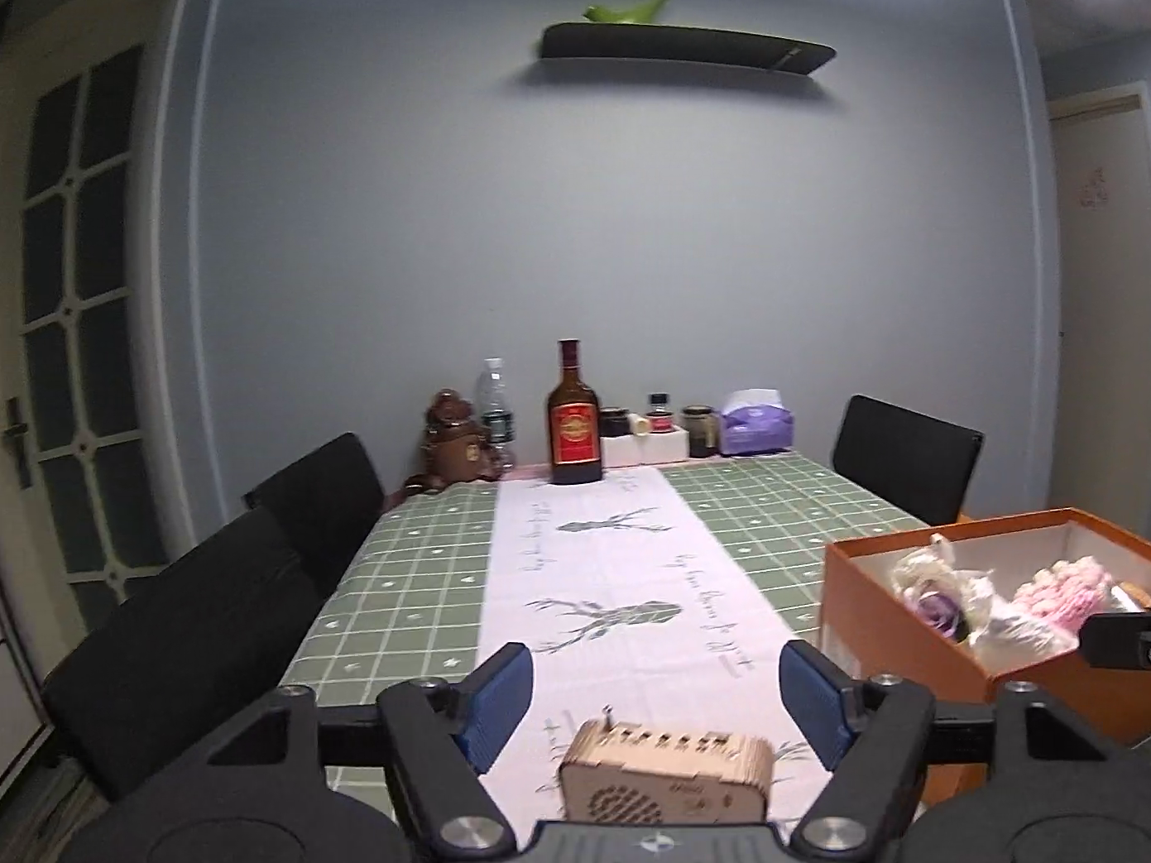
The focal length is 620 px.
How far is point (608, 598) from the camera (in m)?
0.655
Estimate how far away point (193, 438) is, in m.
1.046
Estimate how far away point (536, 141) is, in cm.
104.3
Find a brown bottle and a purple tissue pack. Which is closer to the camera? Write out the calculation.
Brown bottle: at (572, 407), depth ≈ 104.5 cm
Purple tissue pack: at (756, 422), depth ≈ 121.7 cm
Depths: 104.5 < 121.7
Answer: brown bottle
